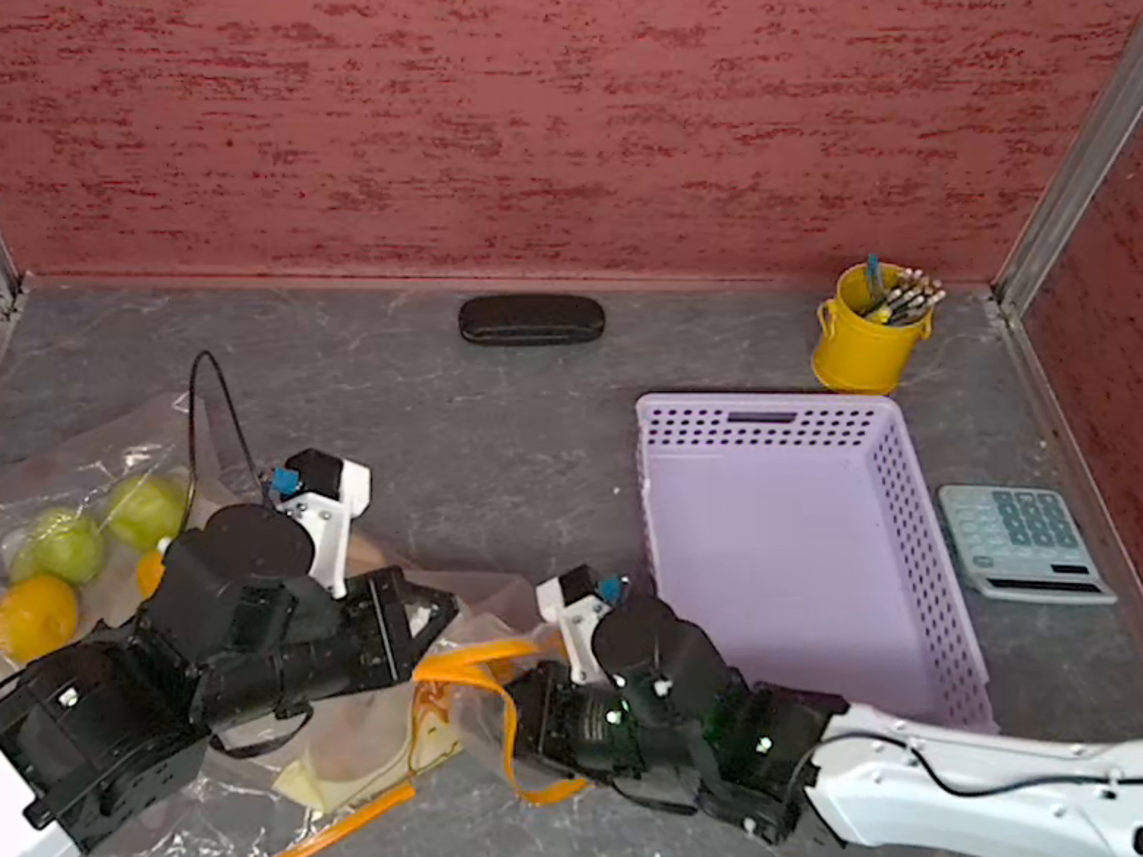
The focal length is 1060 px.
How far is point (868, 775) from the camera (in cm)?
56.8
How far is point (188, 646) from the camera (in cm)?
51.5
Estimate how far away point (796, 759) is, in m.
0.605
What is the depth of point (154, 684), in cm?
53.5
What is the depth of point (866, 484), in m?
1.060
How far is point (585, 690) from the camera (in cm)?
74.4
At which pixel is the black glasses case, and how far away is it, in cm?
(500, 315), 118.1 cm
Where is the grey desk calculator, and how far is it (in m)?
(1014, 544), 1.001 m
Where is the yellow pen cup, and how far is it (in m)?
(865, 337), 1.075 m
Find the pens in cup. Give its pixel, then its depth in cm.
(896, 295), 99.7 cm
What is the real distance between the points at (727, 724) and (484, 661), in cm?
15.3
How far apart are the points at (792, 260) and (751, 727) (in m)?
0.707
